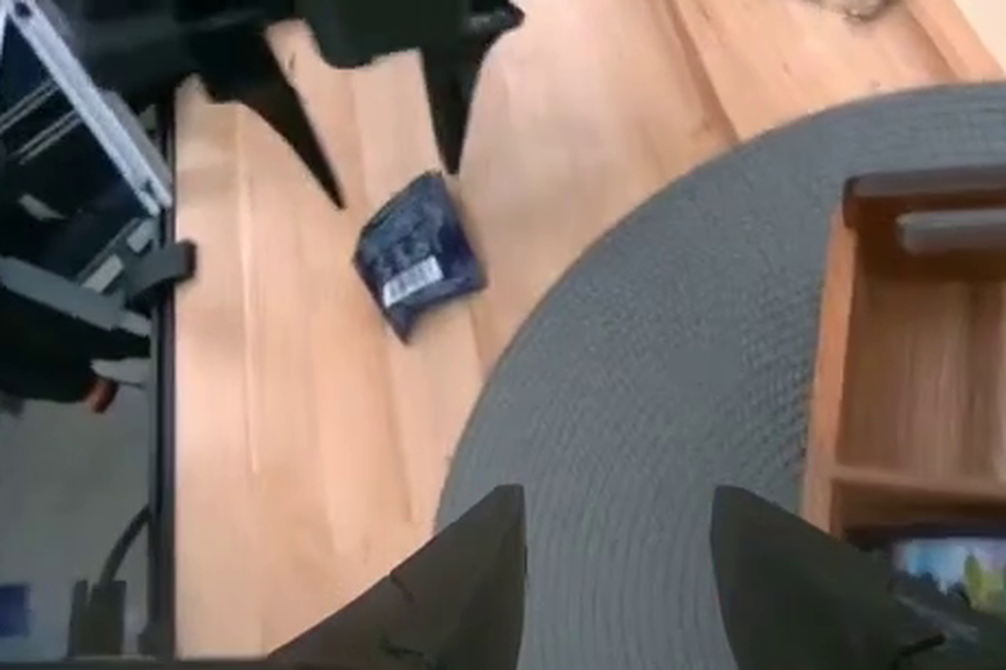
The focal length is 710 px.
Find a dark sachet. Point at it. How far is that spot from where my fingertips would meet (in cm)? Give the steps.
Where the fingertips would meet: pixel (626, 517), depth ≈ 10.9 cm
Dark sachet: pixel (416, 259), depth ≈ 33.3 cm
Forward = object depth − fingertip depth = 33.3 − 10.9 = 22.4 cm
Right of the fingertips ≈ -7.7 cm
Down from the fingertips ≈ -8.3 cm
Straight-line distance = √(forward² + right² + down²) = √(22.4² + (-7.7)² + (-8.3)²) = 25.1 cm
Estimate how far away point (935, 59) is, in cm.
26.8
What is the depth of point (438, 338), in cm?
33.2
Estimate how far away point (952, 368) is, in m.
0.224
